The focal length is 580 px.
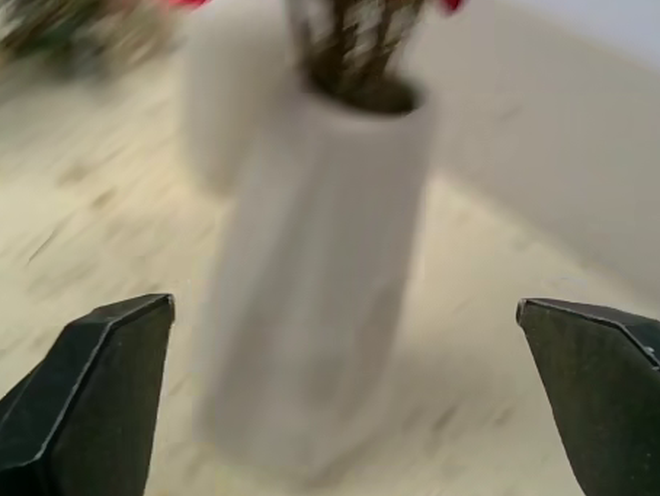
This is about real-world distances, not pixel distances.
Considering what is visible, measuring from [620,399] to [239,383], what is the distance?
0.130 meters

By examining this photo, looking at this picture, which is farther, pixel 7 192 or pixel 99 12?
pixel 99 12

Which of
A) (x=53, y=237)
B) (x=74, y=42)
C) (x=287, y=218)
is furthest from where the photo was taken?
(x=74, y=42)

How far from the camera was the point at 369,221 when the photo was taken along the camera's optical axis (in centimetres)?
14.9

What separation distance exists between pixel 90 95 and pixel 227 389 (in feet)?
0.817

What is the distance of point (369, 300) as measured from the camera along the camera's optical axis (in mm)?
165

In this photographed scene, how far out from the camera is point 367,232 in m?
0.150

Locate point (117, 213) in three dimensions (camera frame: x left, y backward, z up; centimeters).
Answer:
(10.9, -29.0, 1.8)

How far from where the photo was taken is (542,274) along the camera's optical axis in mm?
320

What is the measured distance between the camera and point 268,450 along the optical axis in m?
0.204

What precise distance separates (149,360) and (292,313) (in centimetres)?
7.8

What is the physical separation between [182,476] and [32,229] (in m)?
0.148

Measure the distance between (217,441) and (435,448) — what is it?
86 millimetres

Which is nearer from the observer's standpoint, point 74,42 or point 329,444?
point 329,444

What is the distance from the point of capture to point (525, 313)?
0.353 feet

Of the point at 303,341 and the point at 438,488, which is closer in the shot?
the point at 303,341

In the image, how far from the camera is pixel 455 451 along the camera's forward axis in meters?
0.230

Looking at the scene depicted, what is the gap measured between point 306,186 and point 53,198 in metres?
0.199

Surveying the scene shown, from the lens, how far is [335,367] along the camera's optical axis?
0.175 meters

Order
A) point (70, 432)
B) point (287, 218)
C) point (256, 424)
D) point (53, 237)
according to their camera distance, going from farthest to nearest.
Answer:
1. point (53, 237)
2. point (256, 424)
3. point (287, 218)
4. point (70, 432)

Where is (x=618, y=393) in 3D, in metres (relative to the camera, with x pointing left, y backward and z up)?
(-0.038, -0.078, -0.019)

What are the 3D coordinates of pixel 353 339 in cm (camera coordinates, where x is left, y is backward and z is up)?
(-0.7, -17.1, -2.7)

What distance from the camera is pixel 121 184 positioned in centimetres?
30.7
